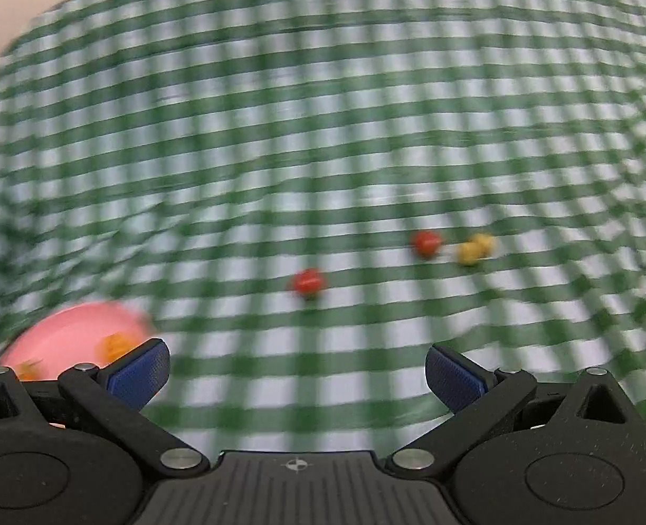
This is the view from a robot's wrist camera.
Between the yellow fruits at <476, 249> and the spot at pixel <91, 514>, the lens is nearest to the spot at pixel <91, 514>.
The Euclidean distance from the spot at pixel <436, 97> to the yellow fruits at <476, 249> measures 28.3cm.
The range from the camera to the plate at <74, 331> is 38.7cm.
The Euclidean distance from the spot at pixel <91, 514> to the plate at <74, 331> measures 43.4cm.
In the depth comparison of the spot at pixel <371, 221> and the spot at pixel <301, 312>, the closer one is the spot at pixel <301, 312>.
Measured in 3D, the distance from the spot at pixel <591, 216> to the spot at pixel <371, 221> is 31.1cm.
